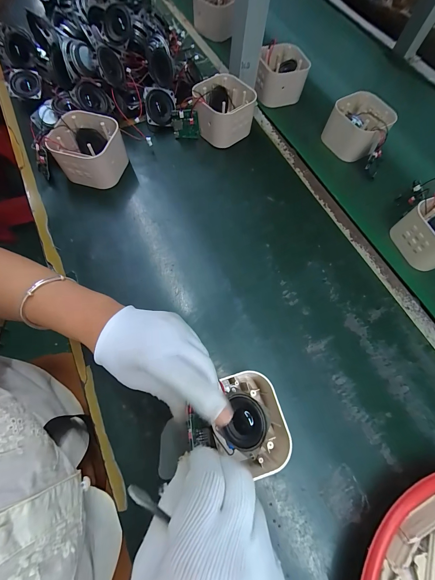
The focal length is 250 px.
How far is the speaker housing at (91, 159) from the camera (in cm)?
38.8
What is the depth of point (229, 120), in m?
0.40
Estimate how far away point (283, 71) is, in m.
0.46
